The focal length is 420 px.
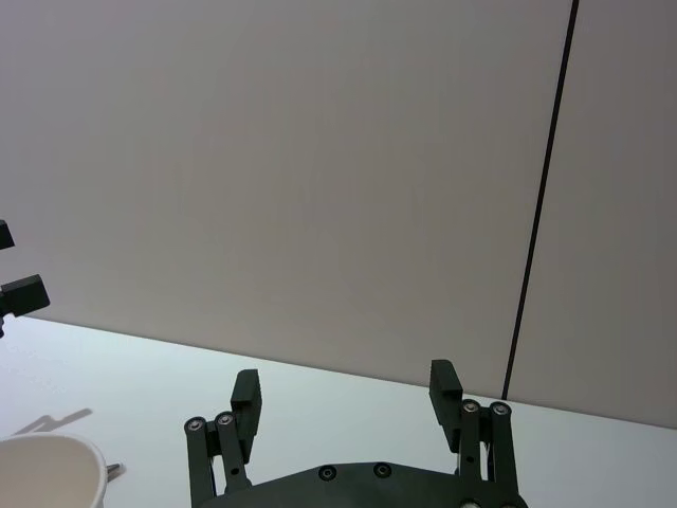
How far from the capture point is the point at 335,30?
314 millimetres

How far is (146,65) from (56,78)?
112mm

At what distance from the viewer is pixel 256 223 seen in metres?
0.401

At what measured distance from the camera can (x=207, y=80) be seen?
36.2cm

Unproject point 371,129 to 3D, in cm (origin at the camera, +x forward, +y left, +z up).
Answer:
(33.4, -2.8, 10.0)

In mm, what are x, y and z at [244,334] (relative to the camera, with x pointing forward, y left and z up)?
(452, 99, -88)

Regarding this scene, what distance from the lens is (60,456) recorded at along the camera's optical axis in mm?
192

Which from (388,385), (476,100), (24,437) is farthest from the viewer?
(388,385)

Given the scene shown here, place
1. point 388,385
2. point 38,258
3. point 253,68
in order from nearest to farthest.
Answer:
point 253,68 → point 388,385 → point 38,258

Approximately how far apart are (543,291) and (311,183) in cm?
21.4

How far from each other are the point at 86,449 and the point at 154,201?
0.289 metres

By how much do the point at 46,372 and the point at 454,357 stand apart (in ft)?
1.353

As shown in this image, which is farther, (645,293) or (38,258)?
(38,258)

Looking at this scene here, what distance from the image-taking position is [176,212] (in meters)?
0.424

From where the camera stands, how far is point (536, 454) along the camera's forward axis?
0.325 metres

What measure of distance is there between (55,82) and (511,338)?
500mm

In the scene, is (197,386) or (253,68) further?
(197,386)

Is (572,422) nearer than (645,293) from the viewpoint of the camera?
No

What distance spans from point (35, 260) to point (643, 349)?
25.48 inches

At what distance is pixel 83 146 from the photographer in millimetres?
431

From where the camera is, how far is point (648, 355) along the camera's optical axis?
0.330m

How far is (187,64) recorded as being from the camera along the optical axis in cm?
36.2

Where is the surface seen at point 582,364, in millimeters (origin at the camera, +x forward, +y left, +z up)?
(351, -209, -94)
